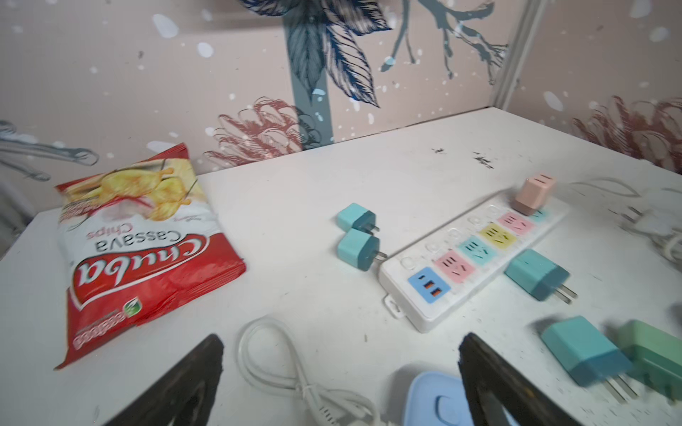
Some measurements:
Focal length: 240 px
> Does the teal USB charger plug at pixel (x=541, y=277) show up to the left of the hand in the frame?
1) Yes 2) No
2)
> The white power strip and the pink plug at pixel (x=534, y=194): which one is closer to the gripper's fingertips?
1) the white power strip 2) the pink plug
1)
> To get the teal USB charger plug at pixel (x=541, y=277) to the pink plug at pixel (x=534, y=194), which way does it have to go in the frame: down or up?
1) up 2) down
1)
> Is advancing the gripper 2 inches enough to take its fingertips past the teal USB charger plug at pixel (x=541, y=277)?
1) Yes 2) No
2)
